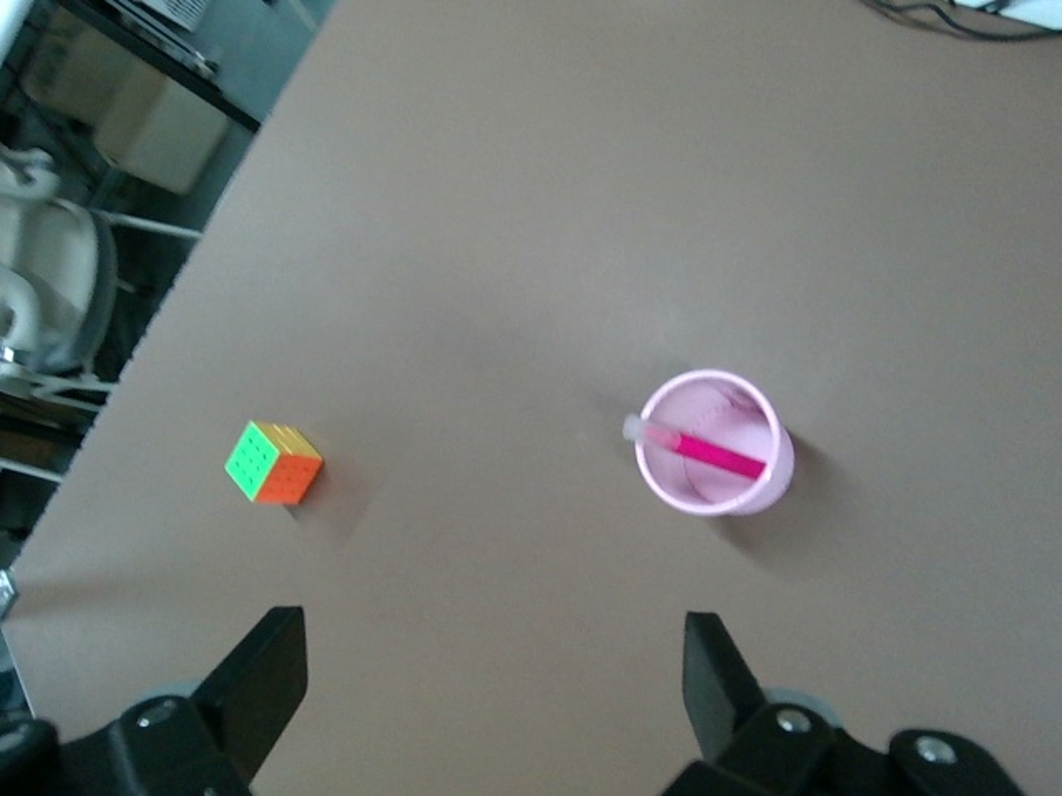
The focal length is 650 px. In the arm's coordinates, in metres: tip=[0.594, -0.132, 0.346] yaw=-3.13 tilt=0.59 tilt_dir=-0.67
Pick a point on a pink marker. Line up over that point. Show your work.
Pink marker: at (647, 431)
Spot straight below the gripper: (750, 601)
Offset right in the picture ≈ -0.034 m
Offset up in the picture ≈ 0.109 m
Picture right, in the arm's axes = (cos(yaw), sin(yaw)) = (cos(-3.13), sin(-3.13)) = (-1.000, -0.012)
Picture up, in the arm's axes = (-sin(yaw), cos(yaw)) = (0.012, -1.000)
Move = offset right × picture right + offset up × picture up = -0.034 × (-1.000, -0.012) + 0.109 × (0.012, -1.000) = (0.035, -0.109) m
Goal = tip + move = (0.594, -0.132) + (0.035, -0.109) = (0.629, -0.241) m
Length of the move = √(0.035² + (-0.109)²) = 0.114 m
Lined up before the move (within 0.02 m)? 0.114 ≥ 0.02, so no
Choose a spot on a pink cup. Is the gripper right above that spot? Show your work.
Pink cup: at (709, 405)
Spot straight below the gripper: (750, 601)
Offset right in the picture ≈ -0.009 m
Offset up in the picture ≈ 0.141 m
Picture right, in the arm's axes = (cos(yaw), sin(yaw)) = (cos(-3.13), sin(-3.13)) = (-1.000, -0.012)
Picture up, in the arm's axes = (-sin(yaw), cos(yaw)) = (0.012, -1.000)
Move = offset right × picture right + offset up × picture up = -0.009 × (-1.000, -0.012) + 0.141 × (0.012, -1.000) = (0.011, -0.141) m
Goal = tip + move = (0.594, -0.132) + (0.011, -0.141) = (0.605, -0.273) m
Length of the move = √(0.011² + (-0.141)²) = 0.141 m
Lined up (within 0.02 m)? 0.141 ≥ 0.02, so no
